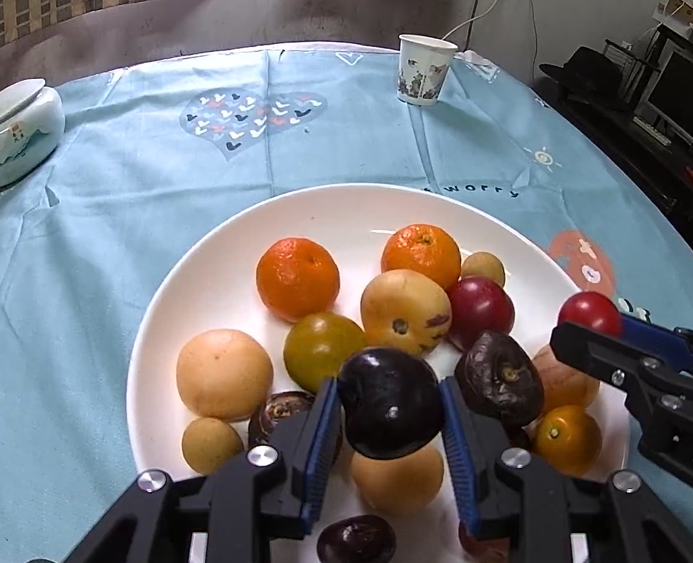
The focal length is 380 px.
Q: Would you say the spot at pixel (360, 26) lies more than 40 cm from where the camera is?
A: Yes.
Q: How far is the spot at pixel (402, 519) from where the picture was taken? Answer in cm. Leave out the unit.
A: 14.2
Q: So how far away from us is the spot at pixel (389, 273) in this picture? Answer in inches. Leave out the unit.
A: 7.0
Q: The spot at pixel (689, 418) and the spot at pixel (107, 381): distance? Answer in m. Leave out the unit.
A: 0.248
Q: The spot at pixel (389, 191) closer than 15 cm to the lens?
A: No.
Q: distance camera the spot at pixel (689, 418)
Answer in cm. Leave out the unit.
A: 6.1
